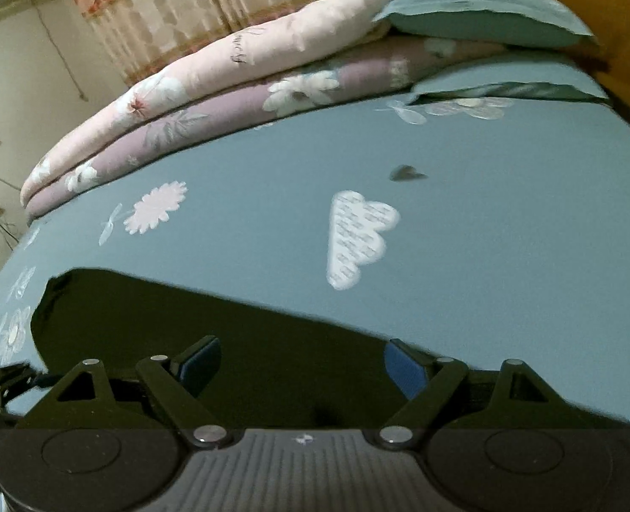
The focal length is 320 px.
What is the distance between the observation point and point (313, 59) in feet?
1.75

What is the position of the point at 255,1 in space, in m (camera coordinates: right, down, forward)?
(-0.351, -1.582, 1.454)

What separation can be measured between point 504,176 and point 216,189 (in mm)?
411

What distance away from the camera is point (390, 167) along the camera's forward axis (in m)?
0.38

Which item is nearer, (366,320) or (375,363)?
(375,363)

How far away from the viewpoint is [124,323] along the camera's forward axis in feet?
1.05

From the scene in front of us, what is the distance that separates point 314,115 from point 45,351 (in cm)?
63.6

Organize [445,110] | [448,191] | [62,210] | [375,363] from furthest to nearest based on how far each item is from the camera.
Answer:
[62,210] → [445,110] → [448,191] → [375,363]

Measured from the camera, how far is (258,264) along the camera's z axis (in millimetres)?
329

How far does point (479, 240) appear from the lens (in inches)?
10.47

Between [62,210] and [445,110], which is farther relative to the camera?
[62,210]

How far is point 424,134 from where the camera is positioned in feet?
1.36

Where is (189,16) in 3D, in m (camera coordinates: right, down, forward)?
(-0.820, -1.615, 1.527)

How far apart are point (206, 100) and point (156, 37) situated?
5.990 ft

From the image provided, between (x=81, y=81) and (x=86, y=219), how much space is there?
2.12 m

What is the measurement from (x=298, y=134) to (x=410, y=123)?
7.70 inches

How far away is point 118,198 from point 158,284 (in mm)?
421

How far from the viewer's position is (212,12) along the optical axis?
151.7 cm

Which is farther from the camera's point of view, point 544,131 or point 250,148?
point 250,148

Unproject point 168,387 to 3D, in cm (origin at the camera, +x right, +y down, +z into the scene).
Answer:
(-3.9, 3.5, 7.2)

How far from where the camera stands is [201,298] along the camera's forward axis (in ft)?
1.04

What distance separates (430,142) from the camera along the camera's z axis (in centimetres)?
39.7

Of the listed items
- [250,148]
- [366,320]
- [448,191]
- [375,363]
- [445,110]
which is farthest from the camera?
[250,148]
